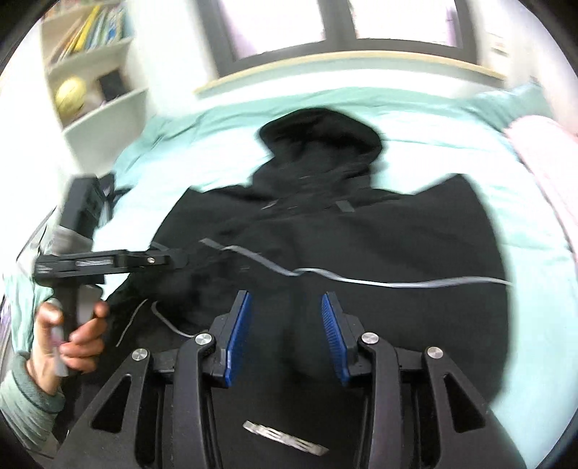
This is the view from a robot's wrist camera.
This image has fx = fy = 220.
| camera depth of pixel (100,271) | 13.0 cm |
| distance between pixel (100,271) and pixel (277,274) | 17.4 cm |
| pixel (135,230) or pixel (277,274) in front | pixel (277,274) |
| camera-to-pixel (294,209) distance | 31.8 cm |
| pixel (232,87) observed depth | 76.2 cm |
